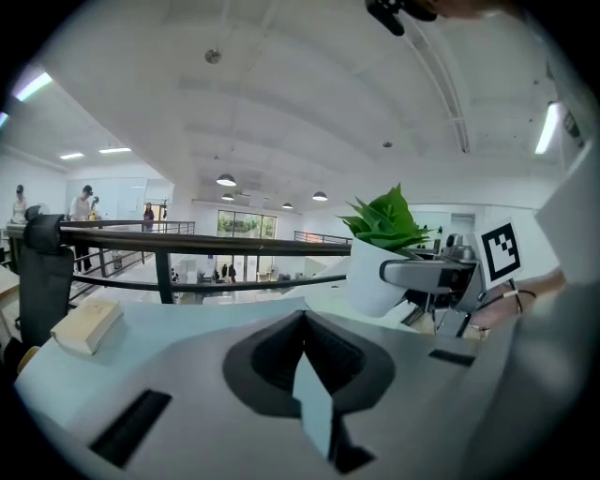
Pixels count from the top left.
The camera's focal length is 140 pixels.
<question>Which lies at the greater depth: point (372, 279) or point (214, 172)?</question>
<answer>When point (372, 279) and point (214, 172) are compared by camera distance, the farther is point (214, 172).</answer>
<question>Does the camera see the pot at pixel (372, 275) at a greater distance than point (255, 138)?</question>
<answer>No.</answer>
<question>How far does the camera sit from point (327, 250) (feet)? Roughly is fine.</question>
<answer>From the lens, point (327, 250) is about 3 feet away.</answer>
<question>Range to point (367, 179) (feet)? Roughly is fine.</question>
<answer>The scene depth at point (367, 179) is 14 feet.</answer>
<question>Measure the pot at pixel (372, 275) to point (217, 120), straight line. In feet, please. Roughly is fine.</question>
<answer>The 3D distance between the pot at pixel (372, 275) and point (217, 120) comes to 14 feet.</answer>
